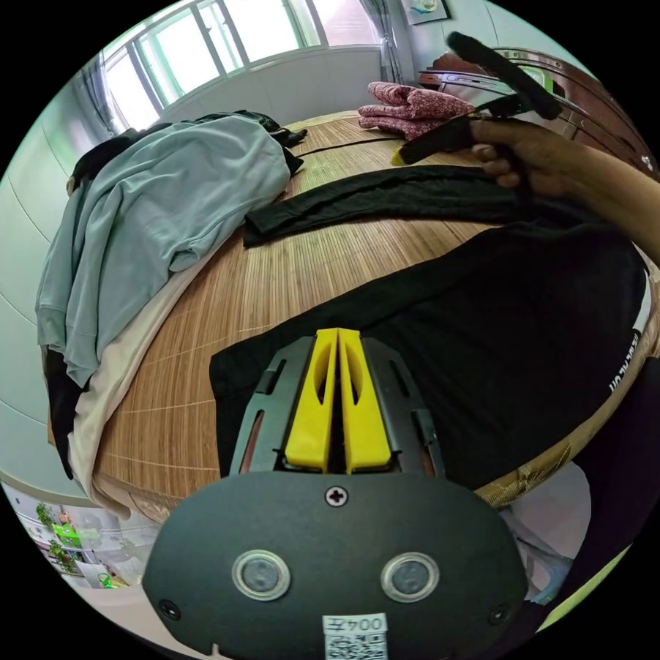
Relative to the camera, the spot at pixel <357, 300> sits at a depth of 20.3 cm.
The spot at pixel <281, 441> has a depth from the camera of 6.4 cm.
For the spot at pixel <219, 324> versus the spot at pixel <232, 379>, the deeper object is the spot at pixel <219, 324>.
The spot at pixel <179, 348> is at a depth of 23.9 cm.
